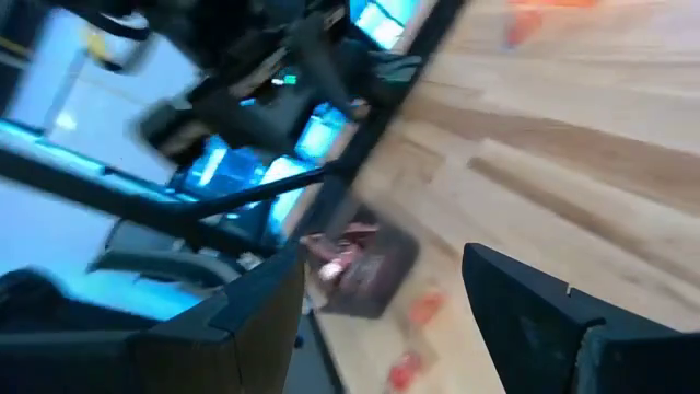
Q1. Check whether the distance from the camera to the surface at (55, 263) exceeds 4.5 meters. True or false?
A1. false

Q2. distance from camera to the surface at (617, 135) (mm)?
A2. roughly 318 millimeters

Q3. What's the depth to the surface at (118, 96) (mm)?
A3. roughly 2779 millimeters

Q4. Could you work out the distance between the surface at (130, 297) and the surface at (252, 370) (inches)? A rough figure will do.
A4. roughly 126 inches

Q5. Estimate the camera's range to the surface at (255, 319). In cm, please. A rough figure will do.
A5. roughly 7 centimeters

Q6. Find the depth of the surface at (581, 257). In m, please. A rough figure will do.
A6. roughly 0.30 meters

